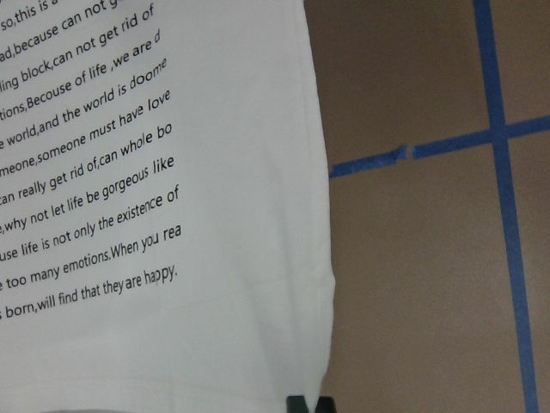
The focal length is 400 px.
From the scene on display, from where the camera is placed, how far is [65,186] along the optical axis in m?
0.25

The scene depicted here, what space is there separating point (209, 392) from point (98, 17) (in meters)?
0.23

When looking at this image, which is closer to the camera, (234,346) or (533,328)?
(234,346)

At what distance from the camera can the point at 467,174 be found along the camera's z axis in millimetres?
273

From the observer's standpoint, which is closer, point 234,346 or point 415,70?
point 234,346

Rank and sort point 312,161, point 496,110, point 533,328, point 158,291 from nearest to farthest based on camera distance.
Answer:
point 312,161
point 158,291
point 496,110
point 533,328

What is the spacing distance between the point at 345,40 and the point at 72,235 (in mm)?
225

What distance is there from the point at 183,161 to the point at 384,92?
0.15 metres

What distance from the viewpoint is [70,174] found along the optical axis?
25.1 centimetres

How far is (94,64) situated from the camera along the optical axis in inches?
9.56

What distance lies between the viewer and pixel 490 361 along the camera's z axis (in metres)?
0.29

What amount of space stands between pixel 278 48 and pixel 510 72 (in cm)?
15.6

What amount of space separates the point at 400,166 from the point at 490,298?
4.55 inches

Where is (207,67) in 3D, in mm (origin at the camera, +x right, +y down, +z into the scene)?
(-39, -79, 227)

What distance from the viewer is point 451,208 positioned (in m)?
0.28

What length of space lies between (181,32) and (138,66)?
0.109 ft

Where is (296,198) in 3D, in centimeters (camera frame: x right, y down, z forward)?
(1.1, -0.4, 21.7)

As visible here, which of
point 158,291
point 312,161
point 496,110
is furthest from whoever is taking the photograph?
point 496,110

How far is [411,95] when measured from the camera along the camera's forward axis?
0.907 ft

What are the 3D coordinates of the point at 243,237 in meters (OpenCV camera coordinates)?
(-0.018, 0.018, 0.224)

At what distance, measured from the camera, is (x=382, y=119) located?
0.28 metres

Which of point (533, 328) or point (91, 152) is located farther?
point (533, 328)

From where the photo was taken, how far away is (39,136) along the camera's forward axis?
25.5 cm
